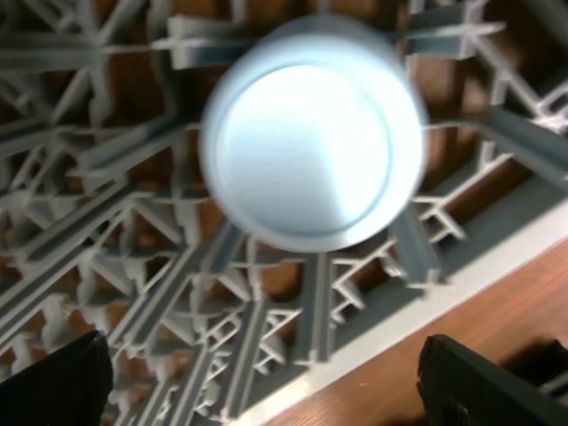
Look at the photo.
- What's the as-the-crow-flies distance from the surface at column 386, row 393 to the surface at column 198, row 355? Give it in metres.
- It's about 0.135 metres.
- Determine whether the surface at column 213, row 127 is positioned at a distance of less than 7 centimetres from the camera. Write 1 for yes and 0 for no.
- 0
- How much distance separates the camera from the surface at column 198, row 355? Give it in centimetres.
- Roughly 24.7 centimetres.
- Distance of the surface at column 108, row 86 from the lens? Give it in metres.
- 0.195 metres.
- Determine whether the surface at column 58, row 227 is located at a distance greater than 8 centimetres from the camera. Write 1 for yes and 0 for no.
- 1
